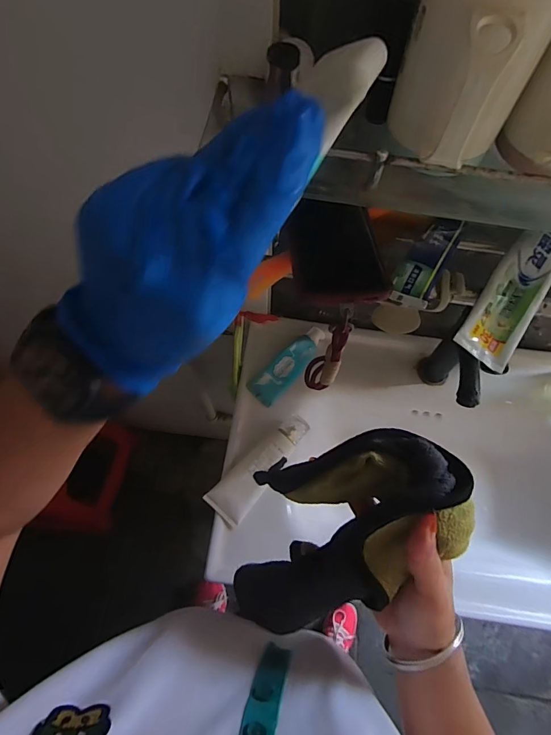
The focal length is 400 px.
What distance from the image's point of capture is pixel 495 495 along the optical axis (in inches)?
25.72

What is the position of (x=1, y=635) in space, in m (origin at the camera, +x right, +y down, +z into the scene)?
(-0.677, 0.665, 0.995)

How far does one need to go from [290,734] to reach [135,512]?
1.15 meters

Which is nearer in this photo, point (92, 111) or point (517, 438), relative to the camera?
point (92, 111)

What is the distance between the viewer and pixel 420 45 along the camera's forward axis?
241 mm

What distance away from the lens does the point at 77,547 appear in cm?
116.5

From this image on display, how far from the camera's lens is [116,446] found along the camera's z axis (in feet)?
4.16

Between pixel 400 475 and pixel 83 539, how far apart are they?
46.87 inches

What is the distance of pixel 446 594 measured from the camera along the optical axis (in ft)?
0.85

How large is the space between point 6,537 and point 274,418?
37.8 centimetres

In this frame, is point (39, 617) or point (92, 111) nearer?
point (92, 111)

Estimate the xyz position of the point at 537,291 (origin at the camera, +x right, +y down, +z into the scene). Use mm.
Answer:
(239, -70, 367)

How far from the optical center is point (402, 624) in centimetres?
28.0

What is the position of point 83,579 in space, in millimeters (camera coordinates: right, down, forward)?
(-554, 611, 1157)

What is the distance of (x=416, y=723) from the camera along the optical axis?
296mm

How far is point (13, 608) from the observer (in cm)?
102.9

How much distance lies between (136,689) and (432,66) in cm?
41.2

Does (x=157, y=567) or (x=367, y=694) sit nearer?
(x=367, y=694)

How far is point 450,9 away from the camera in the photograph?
21.5cm

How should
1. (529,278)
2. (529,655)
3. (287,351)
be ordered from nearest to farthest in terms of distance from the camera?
(529,278)
(287,351)
(529,655)

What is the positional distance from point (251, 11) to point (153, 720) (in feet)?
1.52

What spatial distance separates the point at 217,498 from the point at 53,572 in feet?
2.87

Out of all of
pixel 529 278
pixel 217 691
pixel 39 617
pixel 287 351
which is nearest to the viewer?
pixel 217 691
